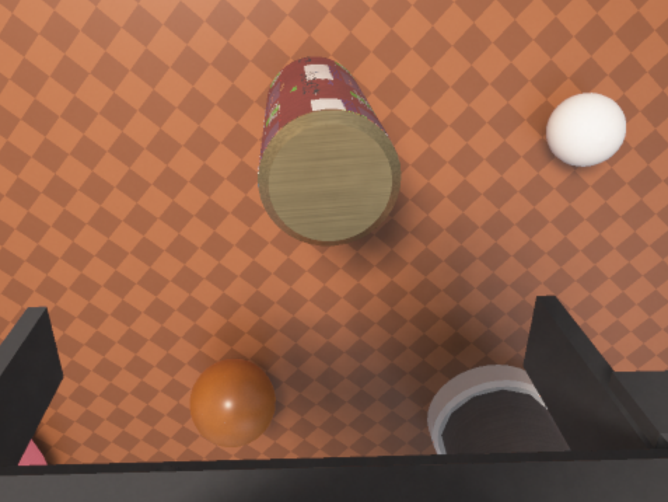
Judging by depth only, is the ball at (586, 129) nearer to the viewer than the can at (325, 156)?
nope
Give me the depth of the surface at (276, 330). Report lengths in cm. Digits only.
39.9
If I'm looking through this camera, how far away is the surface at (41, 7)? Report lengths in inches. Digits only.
11.7
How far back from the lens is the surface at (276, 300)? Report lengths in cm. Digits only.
38.8
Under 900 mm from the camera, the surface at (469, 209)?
yep
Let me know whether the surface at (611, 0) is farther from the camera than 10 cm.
yep
